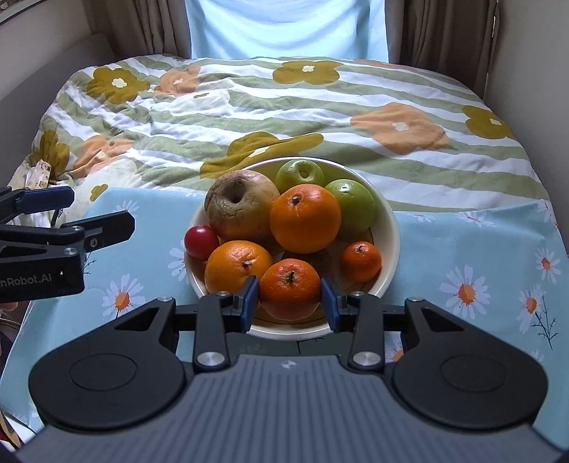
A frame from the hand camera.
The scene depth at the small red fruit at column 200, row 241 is 22.1 cm.
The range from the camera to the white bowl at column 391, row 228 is 23.0 cm.
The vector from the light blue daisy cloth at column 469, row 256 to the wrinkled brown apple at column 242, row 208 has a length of 24.2 cm.
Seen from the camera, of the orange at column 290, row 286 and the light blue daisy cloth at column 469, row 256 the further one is the light blue daisy cloth.
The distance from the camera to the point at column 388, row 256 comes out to 21.7 cm.
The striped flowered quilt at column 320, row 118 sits 72.5 cm from the camera.
